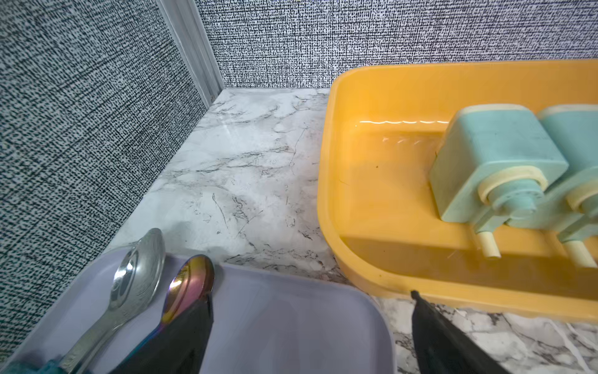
wrist cam: the lavender tray at 291,327 above or below the jaws' center line, how far
Measure in meters. Roughly is fine.
=> 0.06 metres down
Distance the end effector must still advance to come level with the lavender tray at 291,327? Measure in meters. Roughly is fine.
=> ~0.03 metres
You're trying to reach the lavender tray at 291,327. Move left or right?
=> Left
